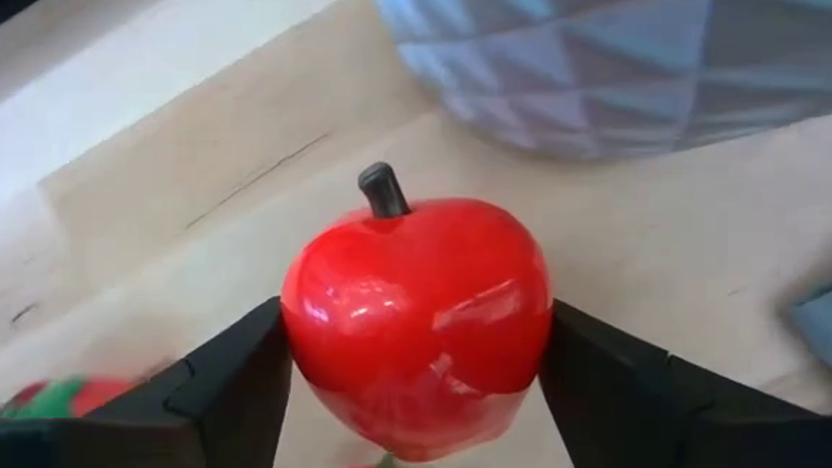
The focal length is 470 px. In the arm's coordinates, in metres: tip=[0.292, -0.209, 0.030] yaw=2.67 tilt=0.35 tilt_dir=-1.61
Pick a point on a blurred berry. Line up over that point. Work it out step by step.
Blurred berry: at (57, 397)
Going straight down, the gripper lands at: (424, 315)
Offset right in the picture ≈ -0.103 m
Offset up in the picture ≈ -0.029 m
Picture right, in the arm's axes = (cos(yaw), sin(yaw)) = (cos(2.67), sin(2.67)) = (-0.891, 0.454)
Picture up, in the arm's axes = (-sin(yaw), cos(yaw)) = (-0.454, -0.891)
Move = offset right × picture right + offset up × picture up = -0.103 × (-0.891, 0.454) + (-0.029) × (-0.454, -0.891) = (0.105, -0.021) m
Target = tip + move = (0.292, -0.209) + (0.105, -0.021) = (0.397, -0.230) m
Distance to move = √(0.105² + (-0.021)²) = 0.107 m
Lined up already (within 0.02 m)? 0.107 ≥ 0.02, so no
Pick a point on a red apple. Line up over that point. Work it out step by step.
Red apple: at (418, 325)
Going straight down, the gripper lands at: (424, 315)
Offset right in the picture ≈ 0.001 m
Offset up in the picture ≈ 0.005 m (measured in the arm's xy plane; from this camera angle, the point appears below the landing spot)
Picture right, in the arm's axes = (cos(yaw), sin(yaw)) = (cos(2.67), sin(2.67)) = (-0.891, 0.454)
Picture up, in the arm's axes = (-sin(yaw), cos(yaw)) = (-0.454, -0.891)
Move = offset right × picture right + offset up × picture up = 0.001 × (-0.891, 0.454) + 0.005 × (-0.454, -0.891) = (-0.003, -0.004) m
Target = tip + move = (0.292, -0.209) + (-0.003, -0.004) = (0.289, -0.213) m
Distance to move = √((-0.003)² + (-0.004)²) = 0.005 m
Lined up already (within 0.02 m)? 0.005 < 0.02, so yes
